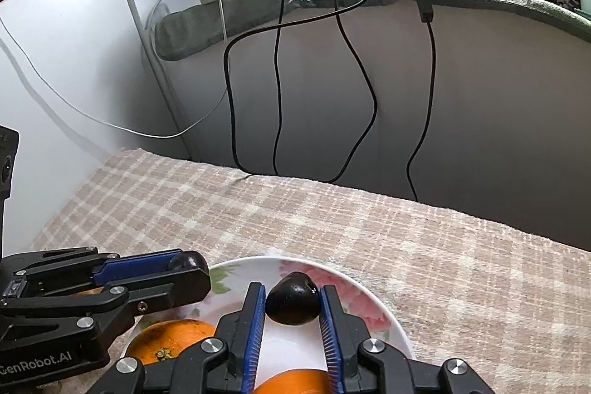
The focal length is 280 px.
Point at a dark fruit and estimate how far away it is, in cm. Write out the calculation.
Location: (292, 300)
Edge pixels: (273, 320), (315, 284)
Apparent span = √((315 - 273)² + (320 - 284)²) = 55 px
True span ≈ 2.3 cm
Distance from the camera = focal length · true span / apparent span = 280 · 2.3 / 55 = 11.7 cm
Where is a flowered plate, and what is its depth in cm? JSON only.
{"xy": [287, 347], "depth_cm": 16.0}
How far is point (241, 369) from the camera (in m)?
0.071
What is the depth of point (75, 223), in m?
0.319
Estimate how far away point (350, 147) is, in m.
0.375
